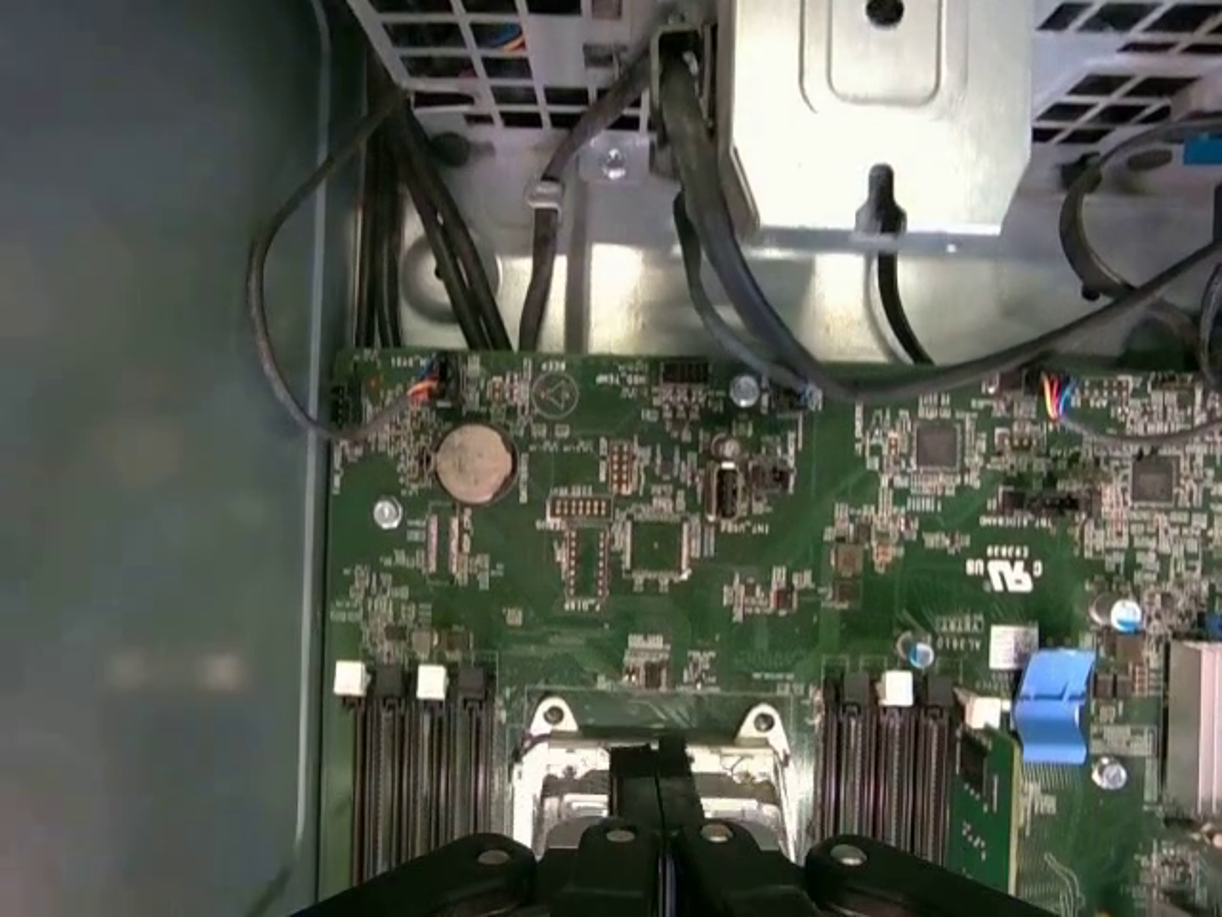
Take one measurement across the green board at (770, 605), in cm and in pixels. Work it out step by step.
Physical size ≈ 22.5 cm
Edge pixels: (329, 540), (1160, 663)
Size in pixels = sqrt((1160 - 329)^2 + (663 - 540)^2) = 840 px
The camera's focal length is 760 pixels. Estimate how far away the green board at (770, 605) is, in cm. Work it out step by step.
Depth = focal length * physical size / size in pixels = 760 * 22.5 / 840 = 20.4 cm
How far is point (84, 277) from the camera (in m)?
0.115
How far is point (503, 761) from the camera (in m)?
0.201
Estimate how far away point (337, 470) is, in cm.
20.3
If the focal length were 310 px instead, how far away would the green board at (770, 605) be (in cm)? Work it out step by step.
Depth = focal length * physical size / size in pixels = 310 * 22.5 / 840 = 8.3 cm
